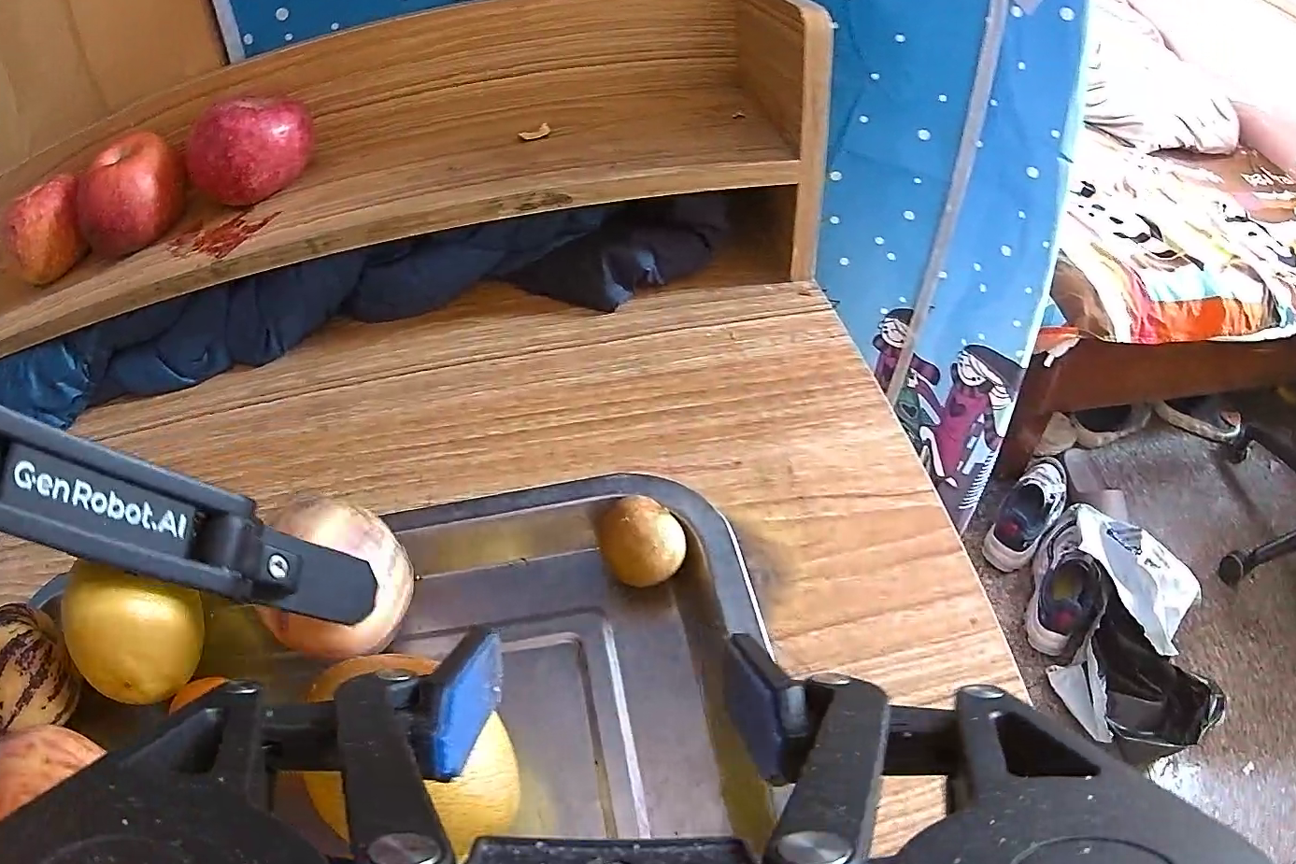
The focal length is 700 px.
Query: From the camera's view, does putting your hand on the right side of the small brown round fruit seen at (641, 544) and pushing move the small brown round fruit seen at (641, 544) toward the red crumb stain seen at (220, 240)?
Result: yes
Query: Which way in the image should the small brown round fruit seen at (641, 544) be dragged so it ends up nearer the red crumb stain, left or right?
Result: left
Query: Suppose the red apple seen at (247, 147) and a cup placed at the exact middle of the image trade positions. Which way does the red apple travel, right or left?
Result: right
